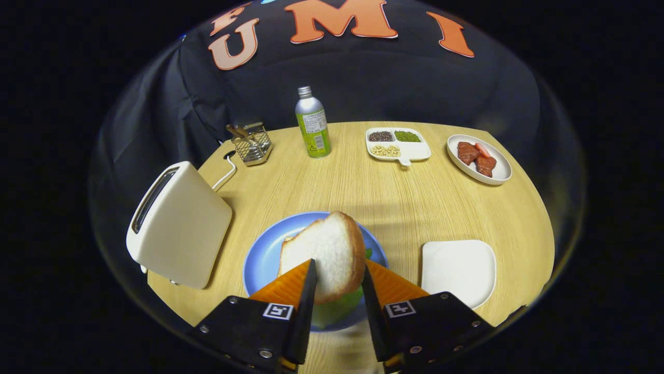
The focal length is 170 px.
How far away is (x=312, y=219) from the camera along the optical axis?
0.262 m

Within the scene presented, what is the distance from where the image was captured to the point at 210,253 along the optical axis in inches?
8.68

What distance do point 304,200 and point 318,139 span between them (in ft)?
0.547

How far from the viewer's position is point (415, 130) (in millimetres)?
435

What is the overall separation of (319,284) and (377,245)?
111mm

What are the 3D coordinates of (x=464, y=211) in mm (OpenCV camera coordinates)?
(248, 38, 258)

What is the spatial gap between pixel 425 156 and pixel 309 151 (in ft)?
0.929

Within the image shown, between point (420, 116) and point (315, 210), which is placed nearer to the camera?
point (315, 210)

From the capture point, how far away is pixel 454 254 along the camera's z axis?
0.201 m

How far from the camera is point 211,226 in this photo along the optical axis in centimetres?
23.7

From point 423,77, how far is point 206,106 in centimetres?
100.7

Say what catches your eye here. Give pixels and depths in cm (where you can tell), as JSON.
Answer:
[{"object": "white toaster", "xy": [179, 231]}, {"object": "wooden tabletop", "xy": [404, 202], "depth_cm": 29.5}, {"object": "small wire basket", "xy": [252, 145]}, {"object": "divided white dish", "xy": [398, 144], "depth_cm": 39.4}, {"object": "oval plate", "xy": [480, 158]}, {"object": "white tray", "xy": [459, 270], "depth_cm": 18.0}]

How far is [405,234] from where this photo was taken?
25.1 centimetres

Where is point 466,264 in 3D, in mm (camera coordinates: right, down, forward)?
(204, 125, 183)

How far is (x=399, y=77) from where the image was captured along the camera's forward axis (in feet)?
1.380

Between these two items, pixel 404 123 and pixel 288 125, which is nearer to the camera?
pixel 404 123

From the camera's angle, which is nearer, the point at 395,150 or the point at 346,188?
the point at 346,188

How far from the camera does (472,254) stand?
19.0 centimetres
